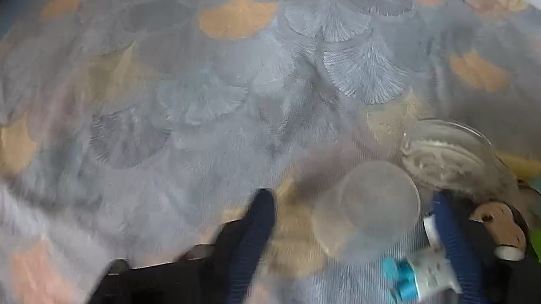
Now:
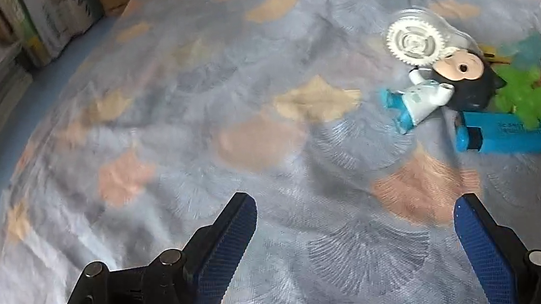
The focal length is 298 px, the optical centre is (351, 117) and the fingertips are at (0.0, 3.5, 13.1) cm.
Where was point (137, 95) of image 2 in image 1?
[42, 141]
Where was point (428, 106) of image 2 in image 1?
[442, 288]
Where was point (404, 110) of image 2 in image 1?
[411, 287]
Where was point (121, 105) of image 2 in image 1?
[26, 150]
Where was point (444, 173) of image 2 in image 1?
out of view
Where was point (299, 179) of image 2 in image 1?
out of view
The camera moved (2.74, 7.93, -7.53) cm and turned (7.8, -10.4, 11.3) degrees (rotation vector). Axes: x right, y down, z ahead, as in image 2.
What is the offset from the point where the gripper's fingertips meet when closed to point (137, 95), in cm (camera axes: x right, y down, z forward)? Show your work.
In image 1: (42, 141)
Lens distortion: too large to triangulate
Depth ≈ 20.0 cm
Right of the camera ≈ -17.8 cm
Down from the camera ≈ -1.8 cm
From the fingertips = (right, down, depth) − fingertips = (-17.8, -1.8, 20.0) − (0.0, 3.5, 13.1) = (-17.8, -5.3, 6.9) cm
Is that point where the fingertips would close? no
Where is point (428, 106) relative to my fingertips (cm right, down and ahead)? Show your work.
In image 1: (442, 288)
Lens distortion: too large to triangulate
Depth ≈ 16.0 cm
Right of the camera = (x − centre x) × depth ÷ focal length = (428 − 351) × 16.0 ÷ 298 = 4.1 cm
Down from the camera = (y − centre y) × depth ÷ focal length = (106 − 117) × 16.0 ÷ 298 = -0.6 cm
From the fingertips = (right, down, depth) − fingertips = (4.1, -0.6, 16.0) − (0.0, 3.5, 13.1) = (4.1, -4.1, 2.9) cm
Is that point where the fingertips would close? no
